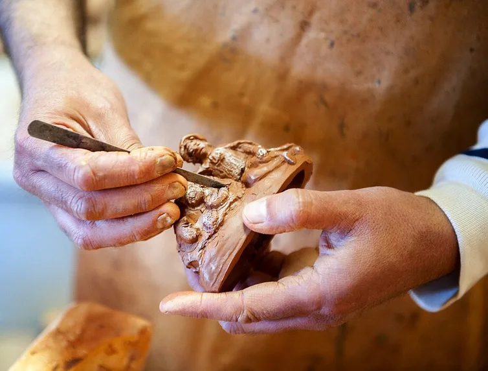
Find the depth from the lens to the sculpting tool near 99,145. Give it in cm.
30.9 cm

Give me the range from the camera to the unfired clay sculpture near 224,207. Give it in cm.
33.6 cm

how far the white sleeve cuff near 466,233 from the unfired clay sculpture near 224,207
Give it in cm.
15.5 cm

